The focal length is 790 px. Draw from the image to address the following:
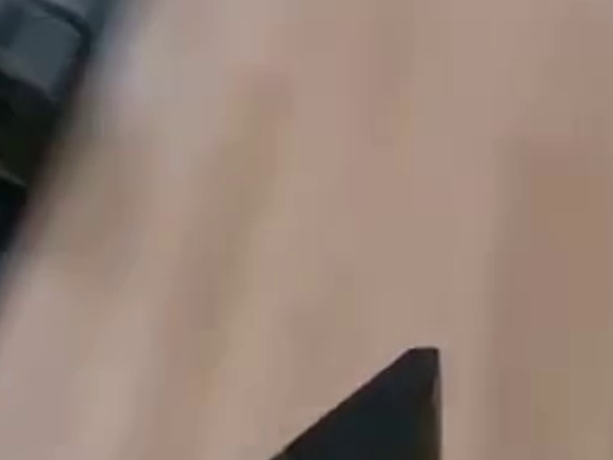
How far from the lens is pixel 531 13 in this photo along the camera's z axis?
289mm

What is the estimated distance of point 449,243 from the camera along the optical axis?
23.6 centimetres

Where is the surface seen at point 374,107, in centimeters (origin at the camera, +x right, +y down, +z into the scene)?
(2.4, -4.2, 27.4)

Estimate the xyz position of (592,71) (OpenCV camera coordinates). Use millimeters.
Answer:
(101, -57, 267)

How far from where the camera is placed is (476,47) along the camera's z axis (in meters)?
0.284

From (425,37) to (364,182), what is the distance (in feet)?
0.231

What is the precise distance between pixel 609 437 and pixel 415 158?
111mm

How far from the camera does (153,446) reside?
0.709 feet

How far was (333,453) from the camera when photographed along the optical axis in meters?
0.074

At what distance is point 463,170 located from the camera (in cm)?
25.1

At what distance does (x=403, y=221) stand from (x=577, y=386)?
0.075 meters

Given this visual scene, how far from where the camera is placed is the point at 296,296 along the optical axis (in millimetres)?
234

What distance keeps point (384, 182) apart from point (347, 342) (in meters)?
0.059

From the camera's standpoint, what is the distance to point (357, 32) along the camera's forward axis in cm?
29.7

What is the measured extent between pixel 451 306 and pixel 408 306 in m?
0.013

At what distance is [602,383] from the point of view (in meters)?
0.198

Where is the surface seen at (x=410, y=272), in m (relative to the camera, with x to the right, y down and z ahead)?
(0.031, 0.013, 0.232)

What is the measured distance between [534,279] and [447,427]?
5.2 cm
